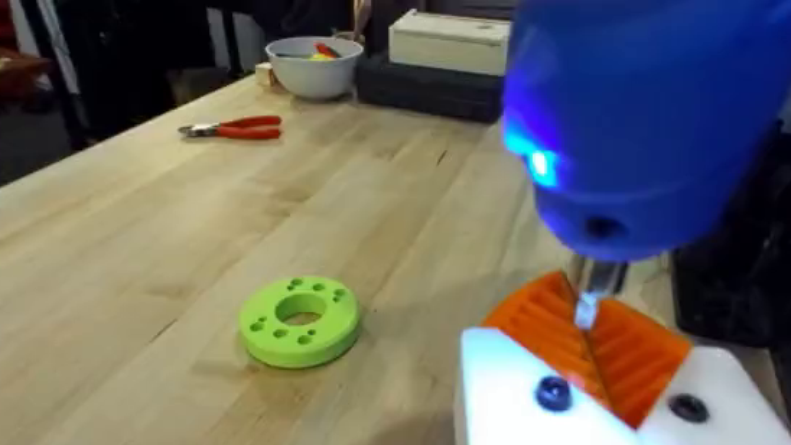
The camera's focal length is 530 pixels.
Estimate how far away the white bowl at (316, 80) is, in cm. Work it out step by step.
Real size ≈ 12.2 cm
Opposite edges: (273, 67), (354, 67)
Size in pixels = 354 − 273 = 81 px
Distance from the camera = focal length × real size / size in pixels = 530 × 12.2 / 81 = 79.8 cm
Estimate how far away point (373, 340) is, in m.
0.40
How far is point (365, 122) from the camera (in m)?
0.78
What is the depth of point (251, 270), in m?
0.47
